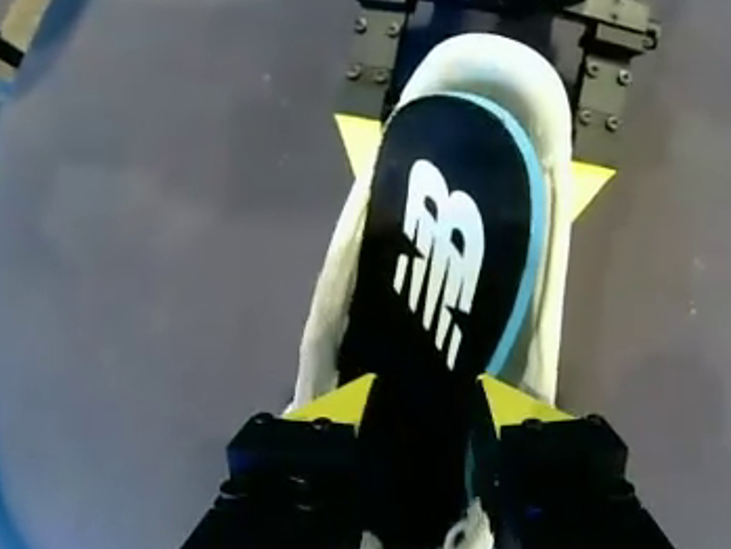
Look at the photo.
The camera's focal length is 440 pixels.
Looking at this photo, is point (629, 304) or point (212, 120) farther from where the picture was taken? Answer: point (212, 120)
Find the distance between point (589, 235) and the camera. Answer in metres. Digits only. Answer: 0.204
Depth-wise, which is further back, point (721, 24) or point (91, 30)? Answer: point (91, 30)
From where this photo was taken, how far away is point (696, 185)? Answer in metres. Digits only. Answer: 0.192
